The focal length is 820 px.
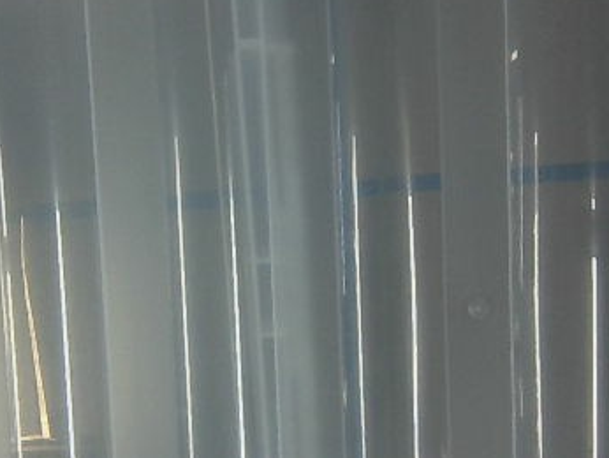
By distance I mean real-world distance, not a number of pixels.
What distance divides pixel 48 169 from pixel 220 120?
66mm

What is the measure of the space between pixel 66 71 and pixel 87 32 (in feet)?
0.052

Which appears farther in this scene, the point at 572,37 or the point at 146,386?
the point at 146,386

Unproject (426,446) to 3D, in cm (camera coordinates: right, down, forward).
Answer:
(4.6, 8.1, 30.9)

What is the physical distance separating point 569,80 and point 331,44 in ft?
0.282

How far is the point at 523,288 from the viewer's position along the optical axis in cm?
29.9

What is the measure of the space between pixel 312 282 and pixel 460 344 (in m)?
0.059

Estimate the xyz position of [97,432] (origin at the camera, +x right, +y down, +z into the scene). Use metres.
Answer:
(-0.078, 0.077, 0.315)

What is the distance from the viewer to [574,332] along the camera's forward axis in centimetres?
30.0

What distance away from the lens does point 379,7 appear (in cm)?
28.9

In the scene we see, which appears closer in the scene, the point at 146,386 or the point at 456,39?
the point at 456,39

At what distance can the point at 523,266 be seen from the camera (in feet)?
0.977

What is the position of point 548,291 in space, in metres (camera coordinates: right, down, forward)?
(0.089, 0.023, 0.299)

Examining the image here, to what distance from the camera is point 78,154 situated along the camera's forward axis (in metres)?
0.301

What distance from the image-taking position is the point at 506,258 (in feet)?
0.977

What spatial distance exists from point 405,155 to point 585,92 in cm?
6.8

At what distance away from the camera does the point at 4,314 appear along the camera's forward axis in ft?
1.017

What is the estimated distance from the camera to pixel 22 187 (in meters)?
0.303

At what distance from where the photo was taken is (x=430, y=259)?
0.983ft

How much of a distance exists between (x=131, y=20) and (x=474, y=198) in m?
0.139
